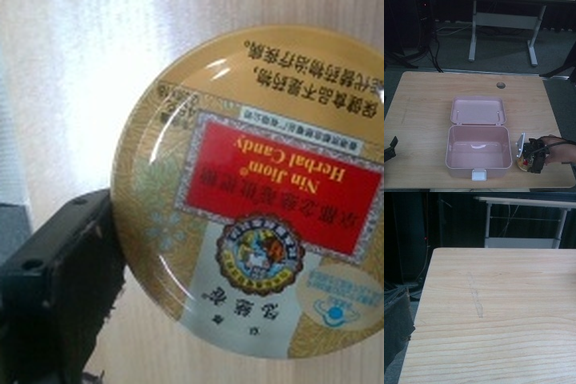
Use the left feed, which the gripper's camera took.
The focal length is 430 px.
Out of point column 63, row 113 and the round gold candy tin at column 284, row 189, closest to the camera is the round gold candy tin at column 284, row 189.
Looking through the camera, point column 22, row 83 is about 14 centimeters away.
